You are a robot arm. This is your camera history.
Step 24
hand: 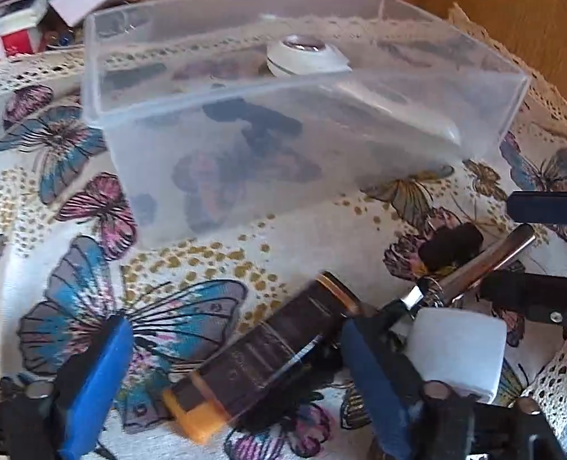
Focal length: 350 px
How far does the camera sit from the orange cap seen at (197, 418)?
4 in
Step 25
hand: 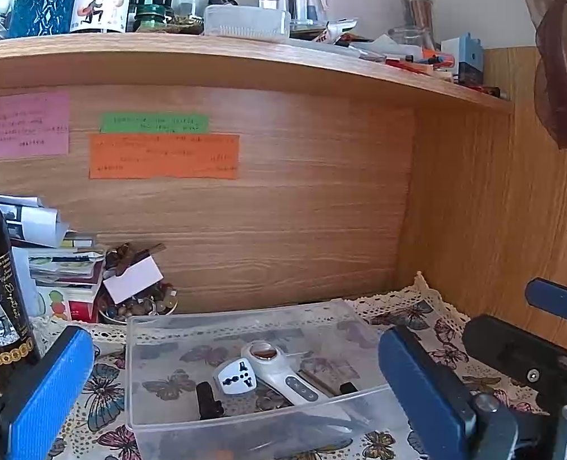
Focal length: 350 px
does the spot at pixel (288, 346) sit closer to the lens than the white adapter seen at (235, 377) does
No
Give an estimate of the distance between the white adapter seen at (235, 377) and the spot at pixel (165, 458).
5 in
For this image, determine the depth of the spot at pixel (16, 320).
10 in
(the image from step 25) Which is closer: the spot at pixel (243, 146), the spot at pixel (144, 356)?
The spot at pixel (144, 356)
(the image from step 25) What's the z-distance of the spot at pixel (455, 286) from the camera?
19 in
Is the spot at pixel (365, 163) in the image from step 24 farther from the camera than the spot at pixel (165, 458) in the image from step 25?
No
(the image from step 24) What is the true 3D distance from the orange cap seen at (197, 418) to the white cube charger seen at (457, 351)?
3 in
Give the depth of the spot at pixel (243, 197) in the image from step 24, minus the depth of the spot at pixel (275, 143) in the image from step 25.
-14 in
